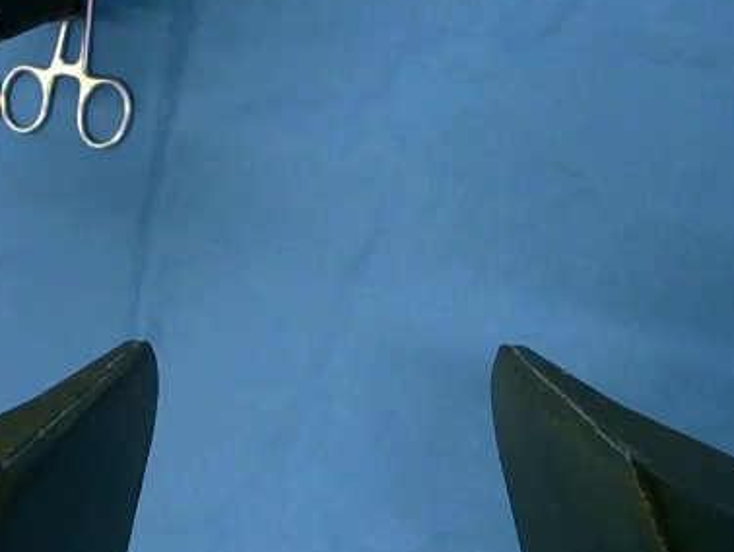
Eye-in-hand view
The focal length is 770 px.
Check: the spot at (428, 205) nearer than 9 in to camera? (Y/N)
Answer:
N.
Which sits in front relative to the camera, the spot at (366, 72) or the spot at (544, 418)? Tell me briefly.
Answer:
Looks like the spot at (544, 418).
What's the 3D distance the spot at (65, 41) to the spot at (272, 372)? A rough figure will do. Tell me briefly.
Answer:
I get 7 in.
